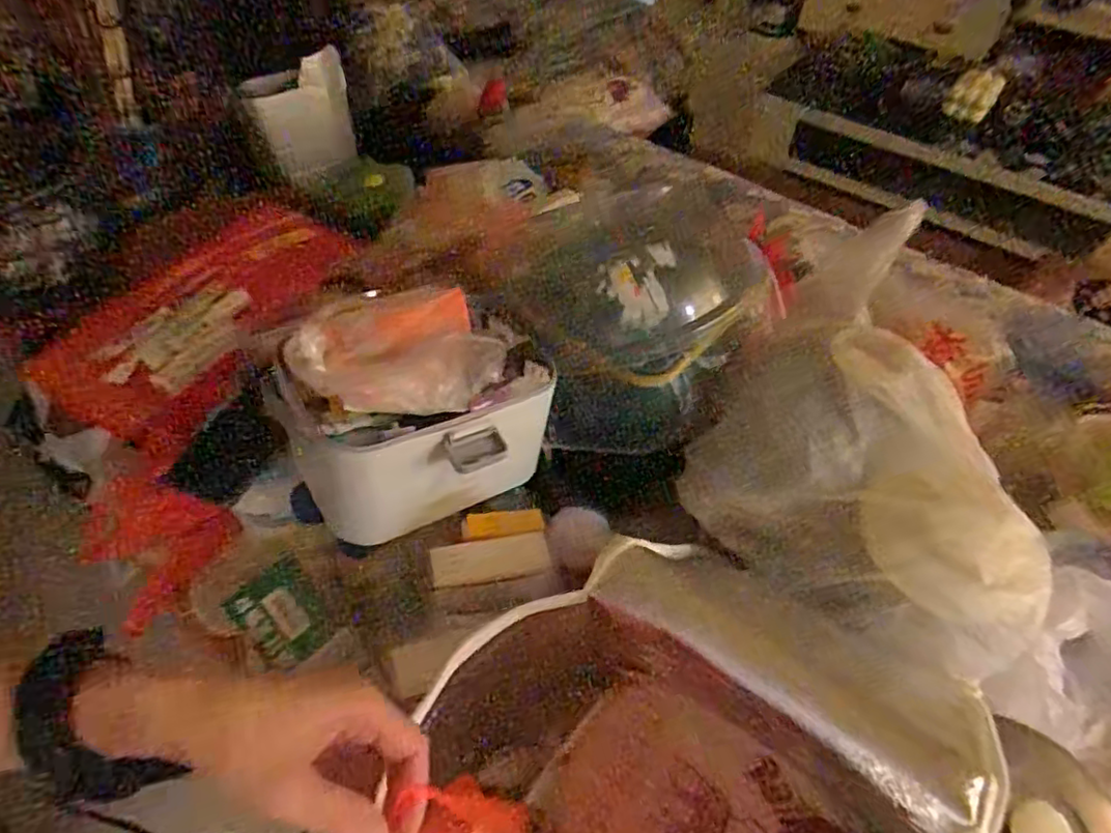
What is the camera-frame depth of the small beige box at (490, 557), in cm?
57.2
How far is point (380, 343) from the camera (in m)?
0.459
